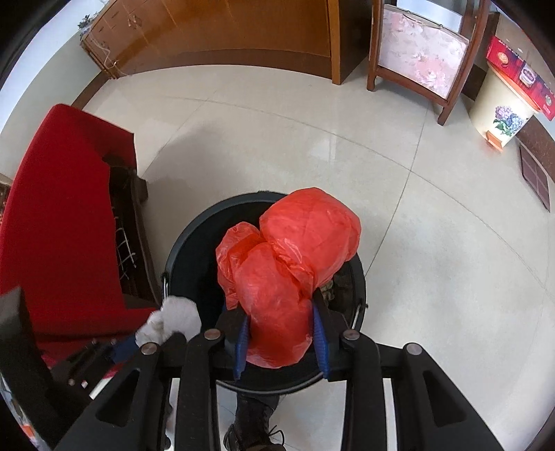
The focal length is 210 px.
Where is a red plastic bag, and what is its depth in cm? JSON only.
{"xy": [272, 271], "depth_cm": 9.6}
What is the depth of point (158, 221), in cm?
57.8
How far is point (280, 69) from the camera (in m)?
0.68
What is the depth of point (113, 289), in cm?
28.5
